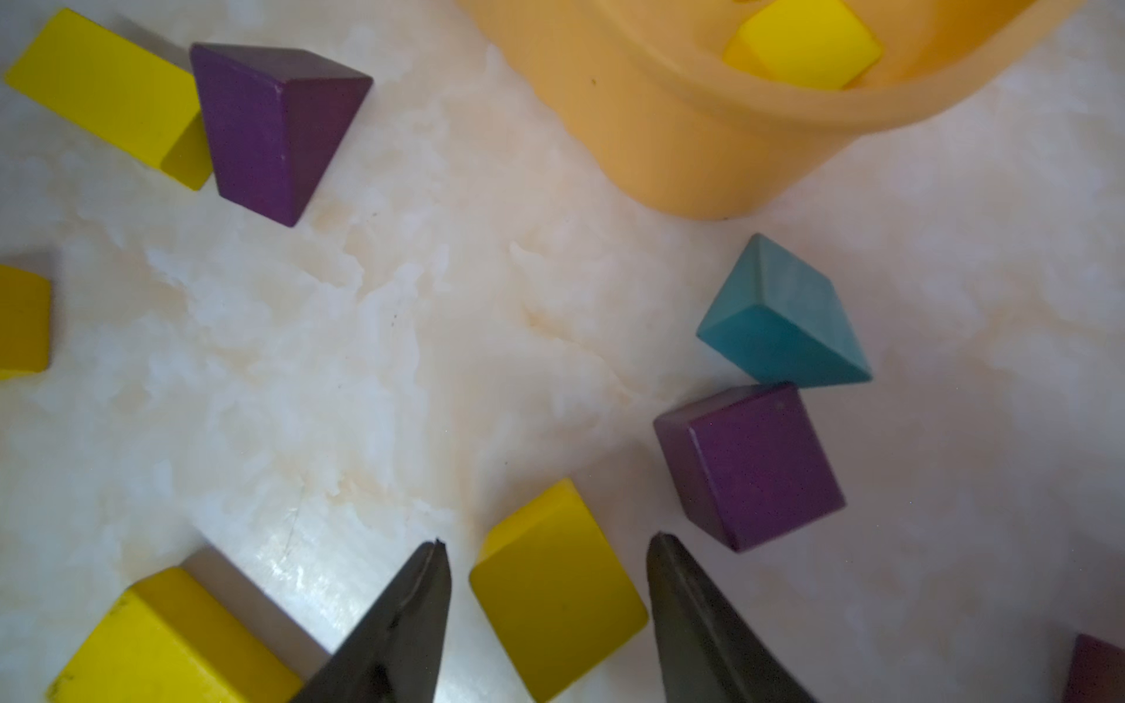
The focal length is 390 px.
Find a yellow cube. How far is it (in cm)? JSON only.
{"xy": [556, 584], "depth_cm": 8.8}
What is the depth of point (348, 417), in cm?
12.1
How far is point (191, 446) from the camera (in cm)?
11.9
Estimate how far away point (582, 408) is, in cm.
12.3
